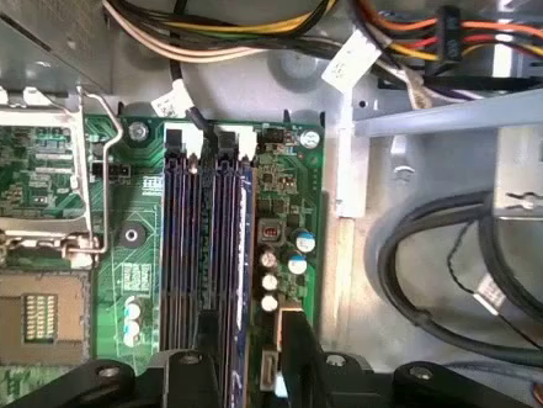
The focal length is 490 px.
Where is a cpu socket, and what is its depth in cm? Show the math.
Location: (40, 317)
Endpoints: (40, 274), (40, 364)
Span in the image = 364 - 274 = 90 px
True span ≈ 3.9 cm
Depth = focal length · true span / span in the image = 490 · 3.9 / 90 = 21.2 cm
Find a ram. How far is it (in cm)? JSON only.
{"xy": [237, 300], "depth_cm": 19.3}
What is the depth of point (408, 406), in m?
0.100
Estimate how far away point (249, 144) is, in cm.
18.8
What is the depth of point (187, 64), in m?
0.210
